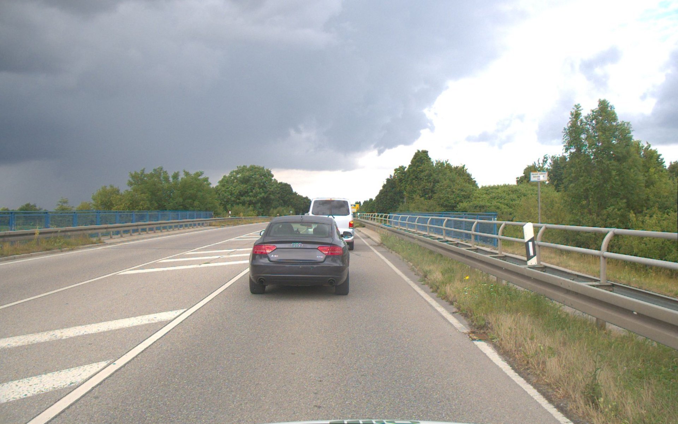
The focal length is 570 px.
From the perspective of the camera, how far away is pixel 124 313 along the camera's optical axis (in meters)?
8.31

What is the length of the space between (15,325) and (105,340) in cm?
171

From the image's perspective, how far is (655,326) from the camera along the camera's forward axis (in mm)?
4810

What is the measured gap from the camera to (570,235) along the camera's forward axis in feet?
61.7

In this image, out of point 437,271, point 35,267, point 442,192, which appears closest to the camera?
point 437,271

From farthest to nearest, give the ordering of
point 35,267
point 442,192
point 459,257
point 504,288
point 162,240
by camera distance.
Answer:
point 442,192 > point 162,240 > point 35,267 > point 459,257 > point 504,288

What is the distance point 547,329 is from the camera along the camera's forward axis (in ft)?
20.8

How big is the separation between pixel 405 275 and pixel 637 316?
8718 mm

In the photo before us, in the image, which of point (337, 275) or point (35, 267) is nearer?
point (337, 275)

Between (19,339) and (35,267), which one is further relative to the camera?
(35,267)

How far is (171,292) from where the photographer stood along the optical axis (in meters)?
10.6

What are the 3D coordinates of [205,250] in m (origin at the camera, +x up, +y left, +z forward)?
(-1.48, 5.14, 21.10)

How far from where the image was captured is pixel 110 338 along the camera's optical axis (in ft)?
22.0

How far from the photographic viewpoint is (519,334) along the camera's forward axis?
21.0ft

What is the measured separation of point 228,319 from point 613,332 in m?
4.92

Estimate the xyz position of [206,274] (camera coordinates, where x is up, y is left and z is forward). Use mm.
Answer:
(-1470, 3222, 13294)

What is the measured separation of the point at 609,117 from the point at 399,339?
14289mm

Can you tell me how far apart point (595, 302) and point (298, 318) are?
4.00 m

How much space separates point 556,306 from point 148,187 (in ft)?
151

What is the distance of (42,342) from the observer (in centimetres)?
655

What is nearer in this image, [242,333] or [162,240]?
[242,333]

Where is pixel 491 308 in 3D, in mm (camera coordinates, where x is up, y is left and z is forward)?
(-1317, -2021, 7857)

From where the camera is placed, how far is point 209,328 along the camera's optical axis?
7.35 m
